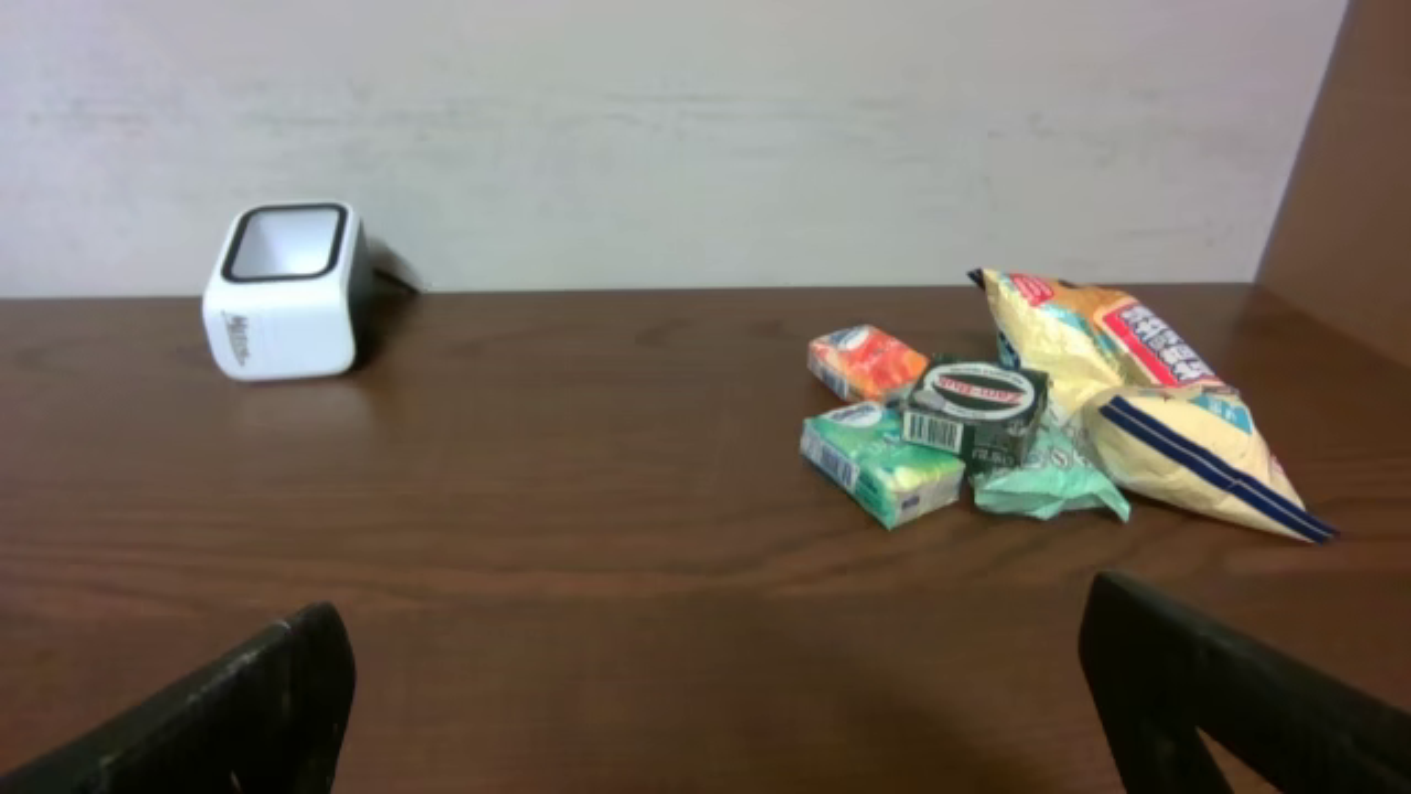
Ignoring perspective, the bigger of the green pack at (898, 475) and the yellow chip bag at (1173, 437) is the yellow chip bag.
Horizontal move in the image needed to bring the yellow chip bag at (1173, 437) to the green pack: left.
